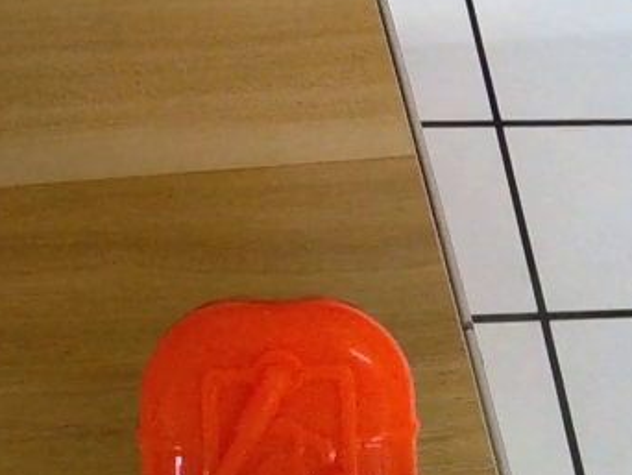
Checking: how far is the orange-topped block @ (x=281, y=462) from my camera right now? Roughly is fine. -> 7 cm
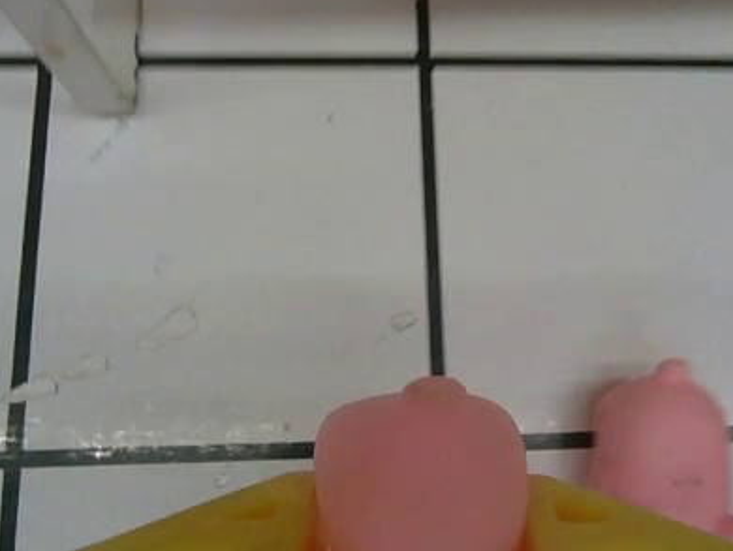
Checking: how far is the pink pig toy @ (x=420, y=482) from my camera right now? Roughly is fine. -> 8 cm
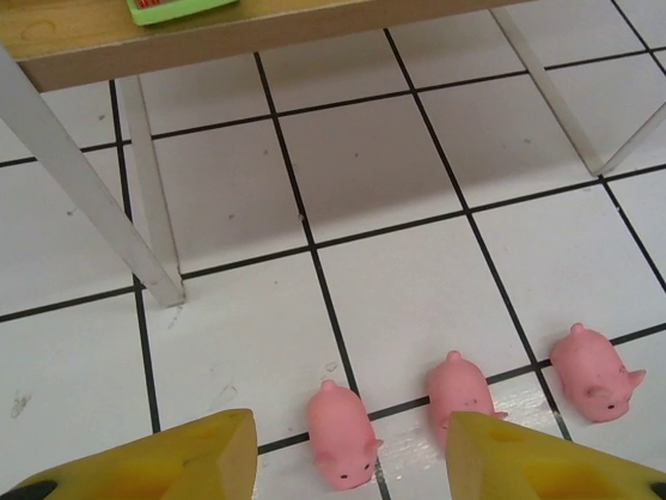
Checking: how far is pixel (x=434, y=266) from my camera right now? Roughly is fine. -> 28 cm
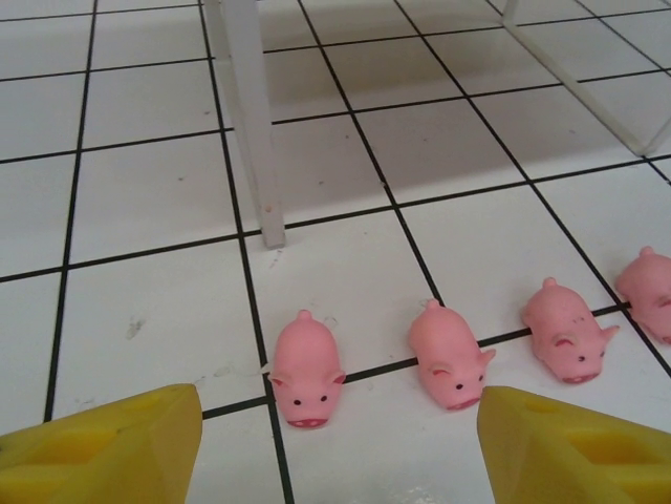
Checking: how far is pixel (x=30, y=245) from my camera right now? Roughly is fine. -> 24 cm
